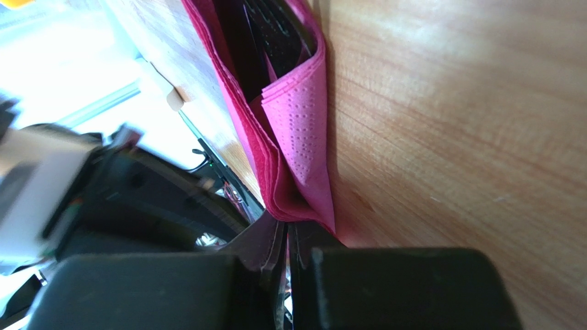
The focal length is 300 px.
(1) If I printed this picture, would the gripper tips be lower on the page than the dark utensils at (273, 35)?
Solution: yes
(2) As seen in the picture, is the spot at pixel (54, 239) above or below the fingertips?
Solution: below
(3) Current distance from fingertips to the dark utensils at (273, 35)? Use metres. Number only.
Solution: 0.092
